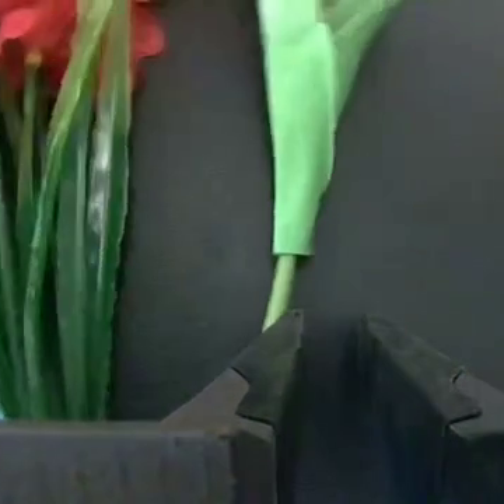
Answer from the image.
**In which lateral direction, left or right, does the stem seen at column 284, row 270 sit relative to the gripper?**
left

**For pointing straight at the stem seen at column 284, row 270, is the needed shift up or down in the camera frame?**
up

